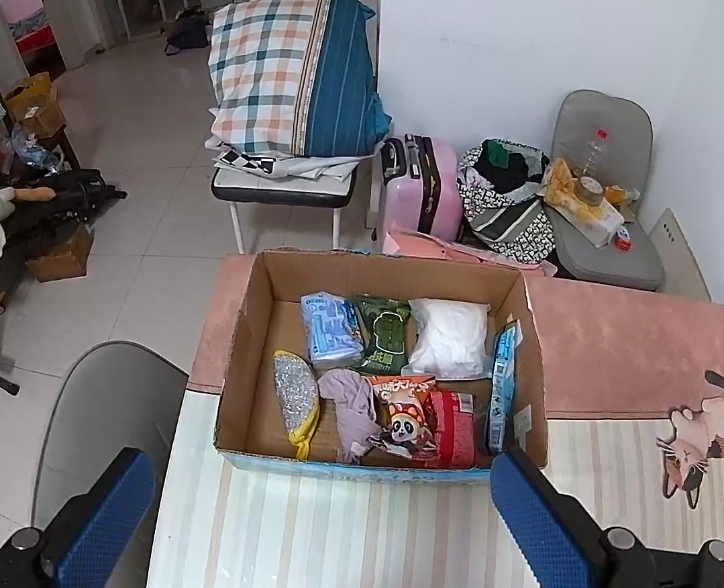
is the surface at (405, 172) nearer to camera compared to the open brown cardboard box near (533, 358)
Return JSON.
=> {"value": false}
